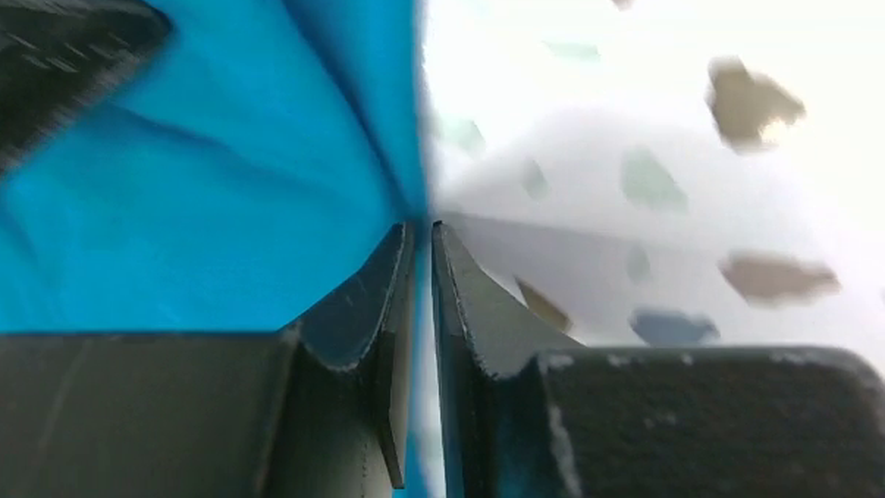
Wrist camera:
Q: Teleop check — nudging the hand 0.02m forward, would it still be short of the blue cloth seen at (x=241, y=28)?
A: Yes.
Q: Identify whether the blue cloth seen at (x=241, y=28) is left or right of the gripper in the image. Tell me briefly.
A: The answer is left.
